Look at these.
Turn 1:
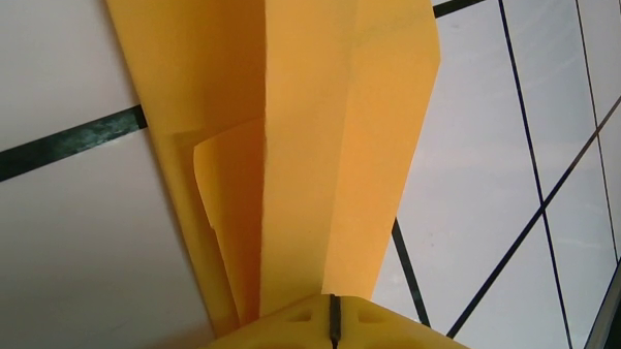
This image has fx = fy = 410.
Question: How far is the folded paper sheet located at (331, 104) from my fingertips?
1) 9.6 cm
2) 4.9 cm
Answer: 2

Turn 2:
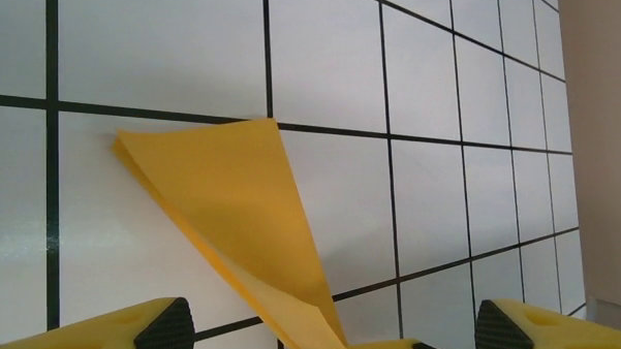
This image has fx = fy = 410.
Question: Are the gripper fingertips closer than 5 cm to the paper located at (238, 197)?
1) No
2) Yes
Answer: 1

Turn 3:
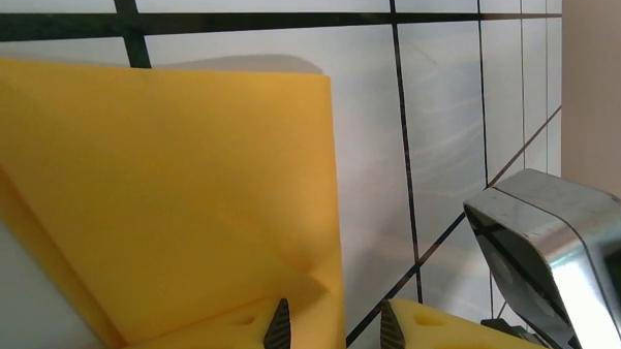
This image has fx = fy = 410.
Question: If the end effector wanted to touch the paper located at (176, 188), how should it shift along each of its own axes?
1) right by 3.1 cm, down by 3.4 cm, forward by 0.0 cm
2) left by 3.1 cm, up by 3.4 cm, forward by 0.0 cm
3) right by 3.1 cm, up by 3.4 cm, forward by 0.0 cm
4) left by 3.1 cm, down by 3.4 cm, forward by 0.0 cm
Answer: 2

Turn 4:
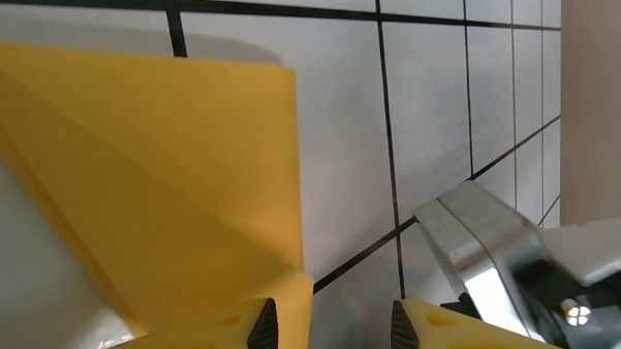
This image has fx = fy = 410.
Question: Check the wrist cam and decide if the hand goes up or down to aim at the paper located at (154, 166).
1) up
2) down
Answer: 1

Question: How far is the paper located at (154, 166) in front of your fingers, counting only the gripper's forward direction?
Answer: 2.1 cm.

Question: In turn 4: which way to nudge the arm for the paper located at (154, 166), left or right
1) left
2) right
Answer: 1

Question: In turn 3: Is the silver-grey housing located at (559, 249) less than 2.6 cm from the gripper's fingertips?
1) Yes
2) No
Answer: 2

